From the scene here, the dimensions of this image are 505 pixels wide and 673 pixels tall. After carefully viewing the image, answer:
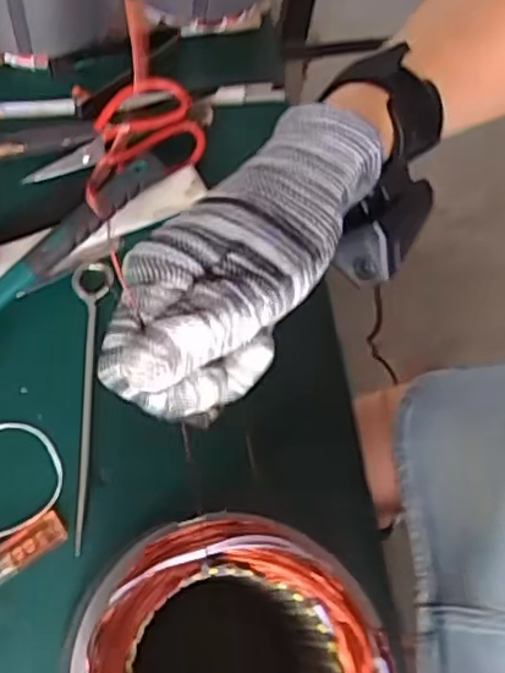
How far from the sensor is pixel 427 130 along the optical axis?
0.330 m

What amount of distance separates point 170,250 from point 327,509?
3.227 ft

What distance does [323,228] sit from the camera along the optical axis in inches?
10.70

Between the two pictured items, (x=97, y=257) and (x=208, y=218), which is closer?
(x=208, y=218)

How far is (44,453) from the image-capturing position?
0.538 meters

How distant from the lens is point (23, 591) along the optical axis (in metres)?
0.506

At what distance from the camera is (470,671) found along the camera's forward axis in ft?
1.872

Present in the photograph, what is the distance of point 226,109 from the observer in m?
0.669

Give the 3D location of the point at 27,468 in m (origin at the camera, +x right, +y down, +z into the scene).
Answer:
(-0.164, 0.094, 0.532)

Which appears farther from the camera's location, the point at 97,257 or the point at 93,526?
the point at 97,257

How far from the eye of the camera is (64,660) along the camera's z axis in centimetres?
49.9

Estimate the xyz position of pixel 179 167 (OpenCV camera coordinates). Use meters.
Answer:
(-0.062, -0.145, 0.612)

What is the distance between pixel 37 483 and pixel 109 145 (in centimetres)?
28.6

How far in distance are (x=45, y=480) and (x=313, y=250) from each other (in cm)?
34.0

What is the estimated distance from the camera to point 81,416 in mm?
557

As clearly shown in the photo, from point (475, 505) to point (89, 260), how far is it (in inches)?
13.86

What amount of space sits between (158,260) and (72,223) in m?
0.341

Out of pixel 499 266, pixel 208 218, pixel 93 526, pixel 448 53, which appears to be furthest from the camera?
pixel 499 266

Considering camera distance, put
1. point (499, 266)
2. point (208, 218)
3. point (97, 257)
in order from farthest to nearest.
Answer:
point (499, 266), point (97, 257), point (208, 218)

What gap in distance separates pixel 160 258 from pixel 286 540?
0.183m

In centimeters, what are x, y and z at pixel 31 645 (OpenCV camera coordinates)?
(-14.8, 20.2, 49.8)

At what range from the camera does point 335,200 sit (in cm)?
27.6

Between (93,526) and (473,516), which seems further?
(473,516)
